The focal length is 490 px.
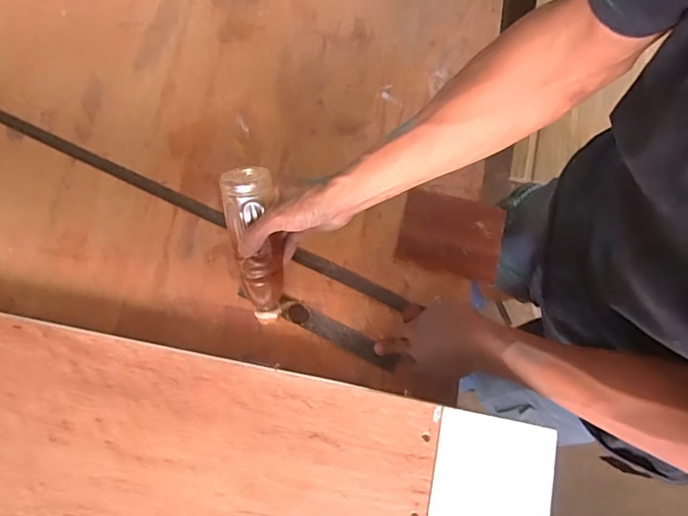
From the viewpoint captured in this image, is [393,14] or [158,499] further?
[393,14]

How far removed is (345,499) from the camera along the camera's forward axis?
400 mm

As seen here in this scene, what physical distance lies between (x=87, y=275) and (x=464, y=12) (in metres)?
0.680

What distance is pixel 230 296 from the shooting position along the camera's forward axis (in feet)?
2.190

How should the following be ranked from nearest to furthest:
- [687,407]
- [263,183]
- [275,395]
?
1. [687,407]
2. [275,395]
3. [263,183]

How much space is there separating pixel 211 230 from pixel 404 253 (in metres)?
0.270

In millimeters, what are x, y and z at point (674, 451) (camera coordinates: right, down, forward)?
(224, 131, 334)

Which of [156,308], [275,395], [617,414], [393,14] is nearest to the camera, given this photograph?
[617,414]

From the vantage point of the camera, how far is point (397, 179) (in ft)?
1.640

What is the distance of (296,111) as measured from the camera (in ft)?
2.404

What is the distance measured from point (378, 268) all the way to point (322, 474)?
32.6cm

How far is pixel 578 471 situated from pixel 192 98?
1.399 meters

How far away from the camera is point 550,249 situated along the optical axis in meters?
0.574

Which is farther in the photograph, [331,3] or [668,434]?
[331,3]

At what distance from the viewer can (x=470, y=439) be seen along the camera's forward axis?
40.9cm

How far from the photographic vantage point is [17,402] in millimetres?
424

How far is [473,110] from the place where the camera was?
0.432 meters

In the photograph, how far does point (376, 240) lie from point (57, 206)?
1.490 feet

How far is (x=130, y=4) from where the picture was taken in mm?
782

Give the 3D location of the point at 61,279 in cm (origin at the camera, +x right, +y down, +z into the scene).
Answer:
(-38.4, 2.9, 66.9)

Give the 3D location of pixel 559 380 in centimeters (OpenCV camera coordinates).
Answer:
(17.9, 10.2, 41.0)

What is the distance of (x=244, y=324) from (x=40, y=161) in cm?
38.8

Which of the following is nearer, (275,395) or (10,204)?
(275,395)
